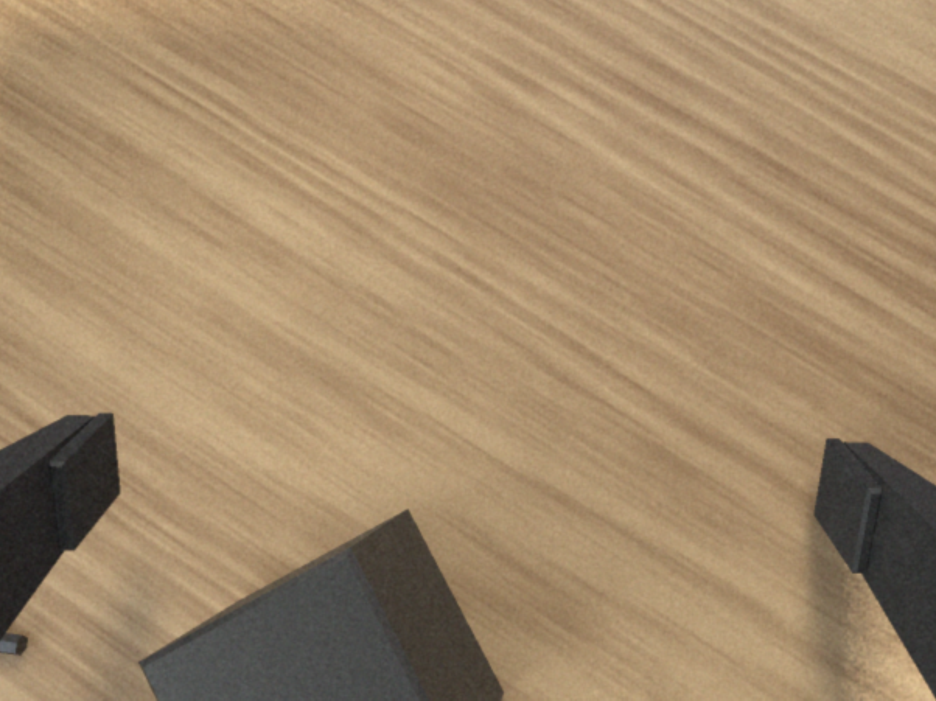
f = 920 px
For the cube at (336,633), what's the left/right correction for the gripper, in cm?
Left by 1.7 centimeters
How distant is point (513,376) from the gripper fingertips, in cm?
1.8 centimeters
